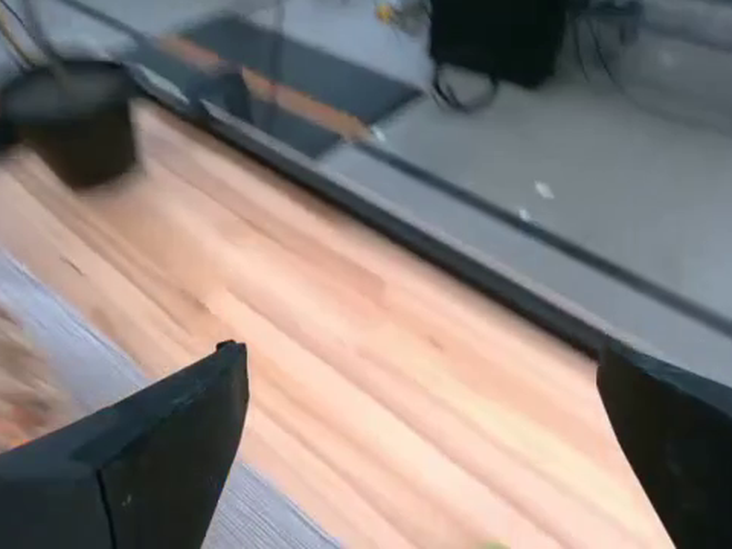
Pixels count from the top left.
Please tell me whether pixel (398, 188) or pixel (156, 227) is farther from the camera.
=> Looking at pixel (398, 188) and pixel (156, 227), the one further back is pixel (398, 188).
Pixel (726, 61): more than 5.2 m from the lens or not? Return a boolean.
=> False
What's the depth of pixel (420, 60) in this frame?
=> Pixel (420, 60) sits 2.61 m from the camera.
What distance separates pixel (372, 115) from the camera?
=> From where the picture was taken, pixel (372, 115) is about 2.21 m away.
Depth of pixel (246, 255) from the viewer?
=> Relative to the camera, pixel (246, 255) sits at a depth of 0.44 m.
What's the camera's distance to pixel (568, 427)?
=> The estimated depth of pixel (568, 427) from the camera is 0.34 m.
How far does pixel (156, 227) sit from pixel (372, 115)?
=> The distance from pixel (372, 115) to pixel (156, 227) is 1.88 m.
